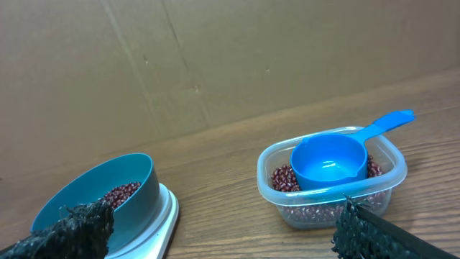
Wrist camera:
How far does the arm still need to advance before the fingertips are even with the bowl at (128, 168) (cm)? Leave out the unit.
26
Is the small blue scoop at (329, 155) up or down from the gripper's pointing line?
down
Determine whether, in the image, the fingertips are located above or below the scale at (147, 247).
above
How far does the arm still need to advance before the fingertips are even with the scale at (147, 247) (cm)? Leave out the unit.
14
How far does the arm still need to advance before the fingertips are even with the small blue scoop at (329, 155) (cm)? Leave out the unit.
20
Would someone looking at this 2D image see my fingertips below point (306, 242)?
no
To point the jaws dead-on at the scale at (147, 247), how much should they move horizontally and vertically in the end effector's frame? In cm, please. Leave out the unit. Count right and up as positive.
[-11, -20]
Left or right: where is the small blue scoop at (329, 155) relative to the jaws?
right
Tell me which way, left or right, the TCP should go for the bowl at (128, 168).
left
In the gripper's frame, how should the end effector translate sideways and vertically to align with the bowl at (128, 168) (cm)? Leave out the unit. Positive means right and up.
[-17, -16]
